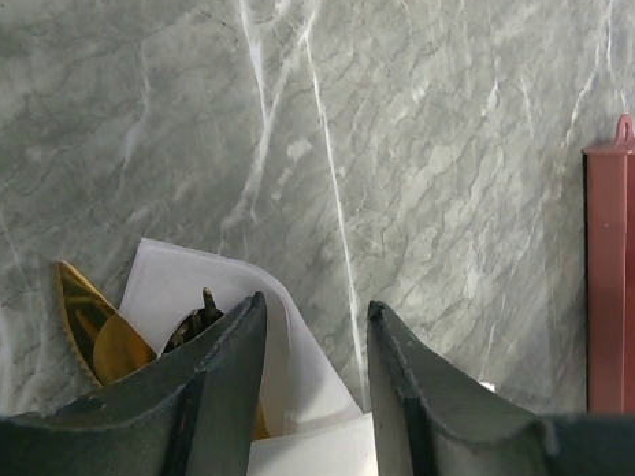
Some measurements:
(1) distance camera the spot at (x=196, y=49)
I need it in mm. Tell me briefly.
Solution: In camera coordinates, the spot at (x=196, y=49) has a depth of 136 mm.
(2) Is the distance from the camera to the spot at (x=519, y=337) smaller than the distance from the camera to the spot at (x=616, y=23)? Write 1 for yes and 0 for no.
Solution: 1
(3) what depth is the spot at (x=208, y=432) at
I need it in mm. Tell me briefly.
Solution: Relative to the camera, the spot at (x=208, y=432) sits at a depth of 90 mm.
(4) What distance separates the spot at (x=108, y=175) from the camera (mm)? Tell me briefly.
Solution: The depth of the spot at (x=108, y=175) is 125 mm.
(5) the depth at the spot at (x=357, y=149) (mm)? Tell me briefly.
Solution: Along the camera's viewing axis, the spot at (x=357, y=149) is 176 mm out.
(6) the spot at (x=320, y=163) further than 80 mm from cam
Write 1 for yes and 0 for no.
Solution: 1
